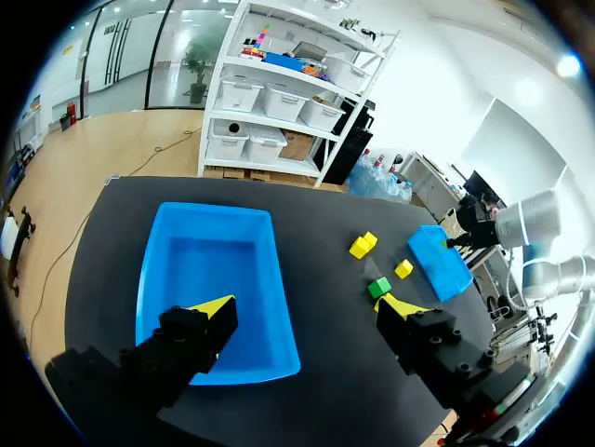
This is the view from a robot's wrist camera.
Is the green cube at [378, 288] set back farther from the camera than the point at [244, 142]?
No.
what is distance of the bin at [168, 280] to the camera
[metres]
0.223 metres.
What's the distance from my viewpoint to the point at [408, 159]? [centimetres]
246.5 centimetres.
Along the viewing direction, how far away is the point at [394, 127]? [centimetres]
202.3 centimetres.
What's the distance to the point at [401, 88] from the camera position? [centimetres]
163.9 centimetres.
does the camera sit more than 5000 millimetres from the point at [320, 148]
No.
